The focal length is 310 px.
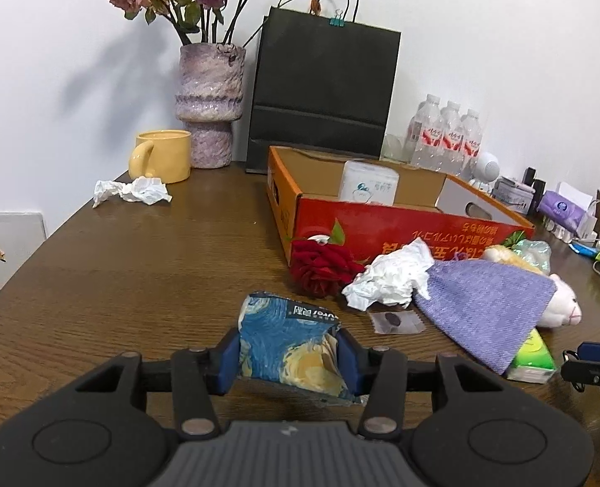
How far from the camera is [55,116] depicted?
0.538 meters

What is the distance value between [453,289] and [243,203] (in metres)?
0.294

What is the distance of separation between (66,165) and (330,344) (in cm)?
79.7

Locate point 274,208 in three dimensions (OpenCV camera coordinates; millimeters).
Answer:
(-31, -43, 380)

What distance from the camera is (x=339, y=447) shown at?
0.166ft

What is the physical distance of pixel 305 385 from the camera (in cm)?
11.9

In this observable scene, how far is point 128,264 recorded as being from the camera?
25.9 centimetres

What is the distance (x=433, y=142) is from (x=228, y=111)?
18.12 inches

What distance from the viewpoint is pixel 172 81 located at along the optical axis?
22.40 inches

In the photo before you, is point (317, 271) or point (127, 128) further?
point (127, 128)

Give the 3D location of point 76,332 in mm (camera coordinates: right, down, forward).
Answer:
(-159, 62, 173)

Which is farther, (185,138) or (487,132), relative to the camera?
(487,132)

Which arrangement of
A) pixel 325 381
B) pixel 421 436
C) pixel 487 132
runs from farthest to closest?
pixel 487 132, pixel 325 381, pixel 421 436

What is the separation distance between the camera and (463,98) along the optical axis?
2.156 ft

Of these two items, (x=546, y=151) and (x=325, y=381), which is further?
(x=546, y=151)

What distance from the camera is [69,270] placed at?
23.3cm

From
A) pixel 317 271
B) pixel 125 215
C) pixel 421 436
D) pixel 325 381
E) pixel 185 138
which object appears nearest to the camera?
pixel 421 436

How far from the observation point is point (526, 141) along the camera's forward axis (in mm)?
724

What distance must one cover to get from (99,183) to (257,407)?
0.368 m

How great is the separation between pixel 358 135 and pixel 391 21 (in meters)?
0.316

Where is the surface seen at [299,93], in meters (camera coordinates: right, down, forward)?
(0.001, -0.274, 0.524)

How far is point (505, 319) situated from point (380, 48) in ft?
1.697

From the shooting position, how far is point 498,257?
0.909 feet
